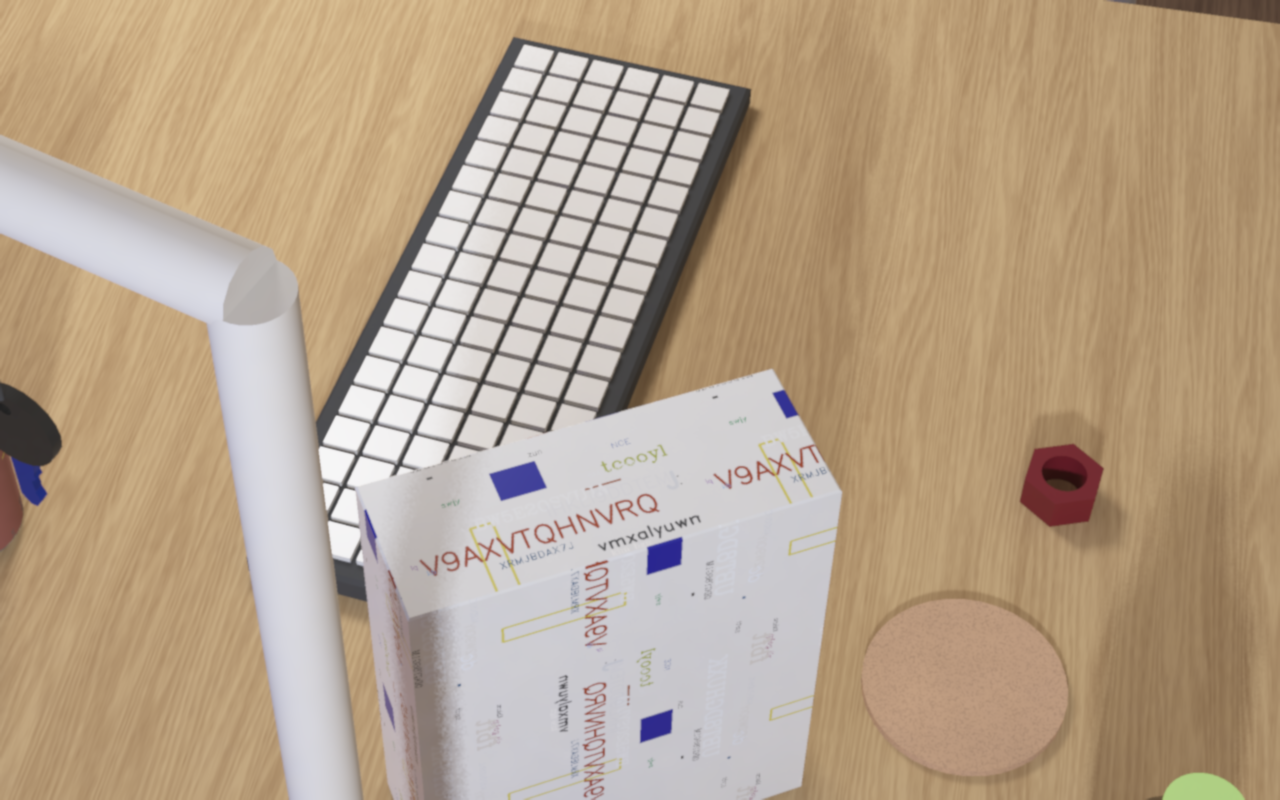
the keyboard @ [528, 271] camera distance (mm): 1137
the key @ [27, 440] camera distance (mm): 592
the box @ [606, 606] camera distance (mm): 824
